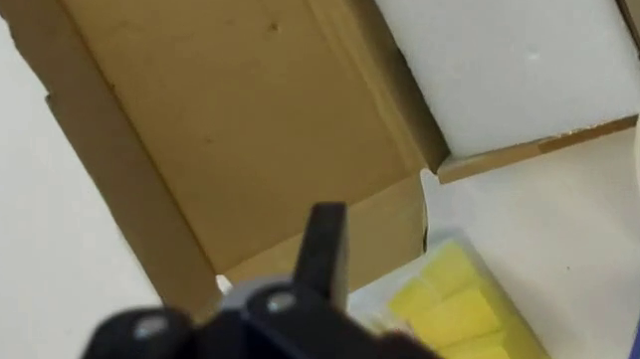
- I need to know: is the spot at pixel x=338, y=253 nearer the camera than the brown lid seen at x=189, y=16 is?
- Yes.
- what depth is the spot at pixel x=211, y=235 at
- 39.8 centimetres.
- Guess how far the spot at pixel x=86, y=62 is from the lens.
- 36.3 centimetres.
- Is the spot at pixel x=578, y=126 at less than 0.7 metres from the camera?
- Yes.
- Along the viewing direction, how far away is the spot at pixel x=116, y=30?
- 36.4 centimetres.
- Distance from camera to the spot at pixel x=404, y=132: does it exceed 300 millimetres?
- Yes.
